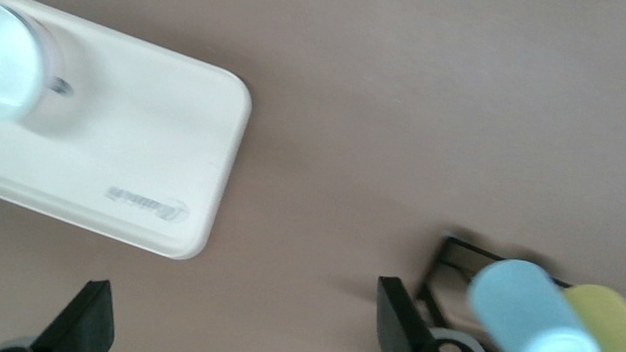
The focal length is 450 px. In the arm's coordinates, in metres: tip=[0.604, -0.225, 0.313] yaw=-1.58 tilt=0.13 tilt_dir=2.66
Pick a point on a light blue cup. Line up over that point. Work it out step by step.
Light blue cup: at (515, 298)
Where the gripper would land: (282, 116)
Offset right in the picture ≈ 0.202 m
Offset up in the picture ≈ -0.140 m
Picture right, in the arm's axes = (cos(yaw), sin(yaw)) = (cos(-1.58), sin(-1.58)) = (-0.009, -1.000)
Picture up, in the arm's axes = (-sin(yaw), cos(yaw)) = (1.000, -0.009)
Move = offset right · picture right + offset up · picture up = 0.202 · (-0.009, -1.000) + (-0.140) · (1.000, -0.009) = (-0.142, -0.201) m
Goal = tip + move = (0.604, -0.225) + (-0.142, -0.201) = (0.462, -0.426) m
Distance to move = √((-0.142)² + (-0.201)²) = 0.246 m
Lined up before moving (within 0.02 m)? 0.246 ≥ 0.02, so no
